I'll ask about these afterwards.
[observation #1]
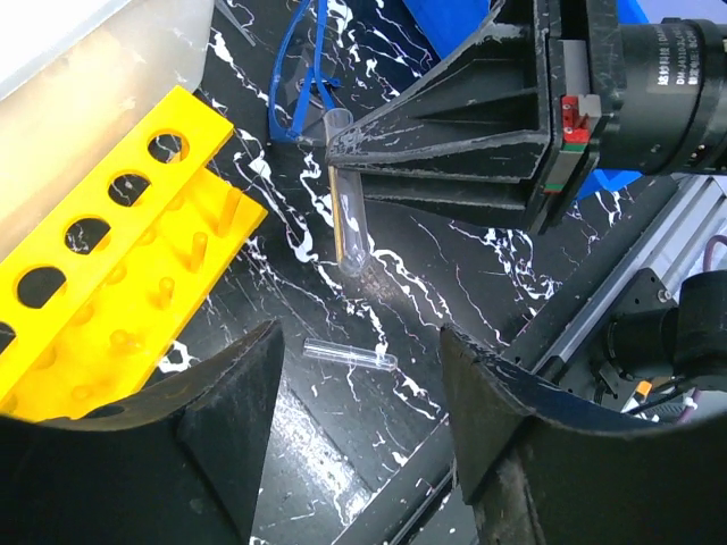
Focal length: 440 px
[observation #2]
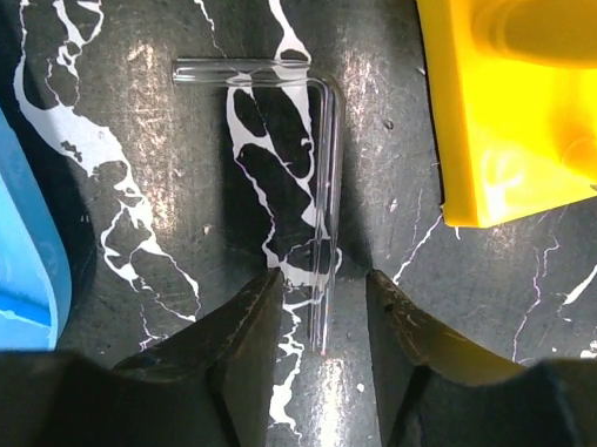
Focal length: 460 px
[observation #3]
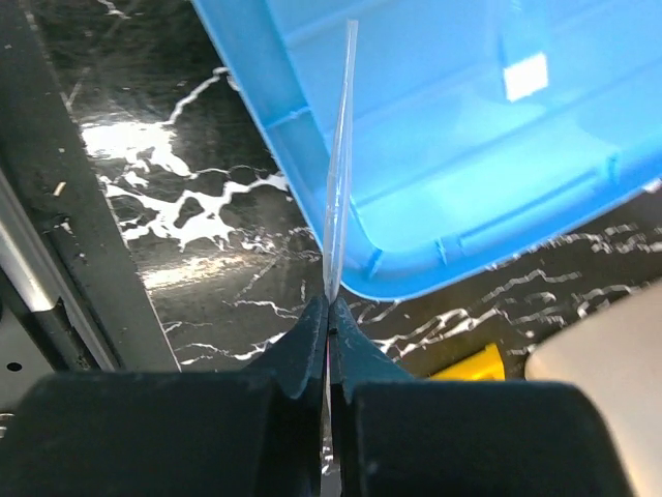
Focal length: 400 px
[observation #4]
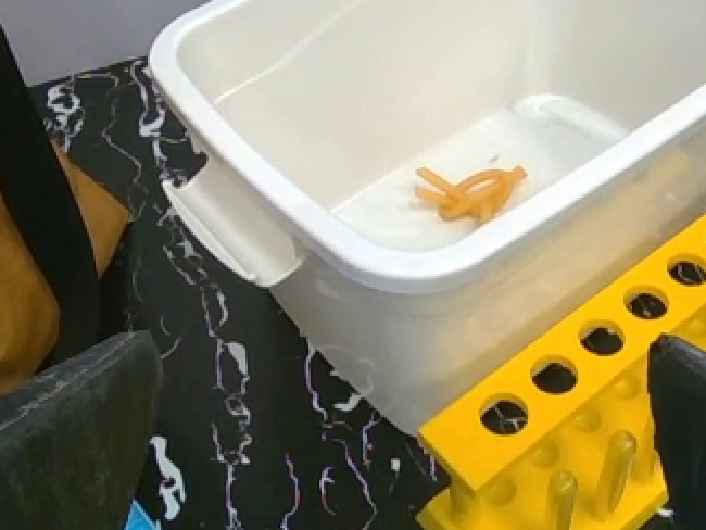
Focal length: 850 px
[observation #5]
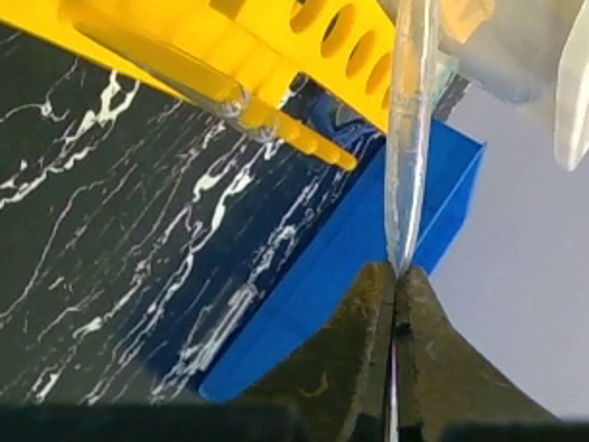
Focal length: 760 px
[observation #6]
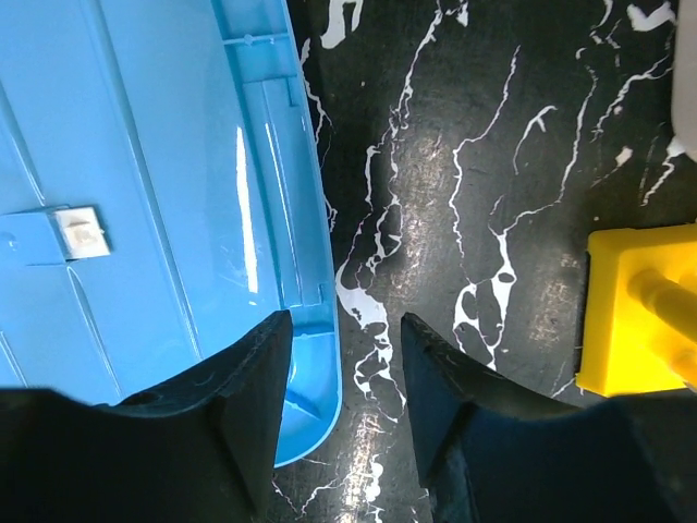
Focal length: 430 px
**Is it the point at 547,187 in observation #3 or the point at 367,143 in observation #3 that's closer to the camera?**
Pretty sure it's the point at 367,143 in observation #3.

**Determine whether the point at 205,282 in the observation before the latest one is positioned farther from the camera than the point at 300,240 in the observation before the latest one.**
no

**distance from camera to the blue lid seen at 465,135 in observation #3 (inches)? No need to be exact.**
It's roughly 8 inches from the lens.

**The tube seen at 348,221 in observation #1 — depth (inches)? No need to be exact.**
Somewhere near 7 inches.

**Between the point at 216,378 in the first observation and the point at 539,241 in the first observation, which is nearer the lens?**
Pretty sure it's the point at 216,378 in the first observation.

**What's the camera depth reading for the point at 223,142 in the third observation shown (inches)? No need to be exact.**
The depth is 7 inches.

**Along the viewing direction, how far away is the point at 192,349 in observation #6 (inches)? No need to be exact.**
7 inches.

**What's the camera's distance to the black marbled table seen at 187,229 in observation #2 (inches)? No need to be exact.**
Close to 6 inches.

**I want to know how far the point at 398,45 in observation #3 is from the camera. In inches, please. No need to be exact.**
It's roughly 6 inches from the lens.

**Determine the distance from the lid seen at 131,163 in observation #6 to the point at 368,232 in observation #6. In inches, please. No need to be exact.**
They're about 4 inches apart.

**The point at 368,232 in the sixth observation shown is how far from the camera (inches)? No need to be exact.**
Depth: 7 inches.

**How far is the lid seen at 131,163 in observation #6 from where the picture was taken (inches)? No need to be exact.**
It's about 6 inches away.

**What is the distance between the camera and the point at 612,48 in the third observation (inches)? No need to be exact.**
That's 8 inches.

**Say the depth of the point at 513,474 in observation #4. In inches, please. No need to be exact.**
Maybe 17 inches.

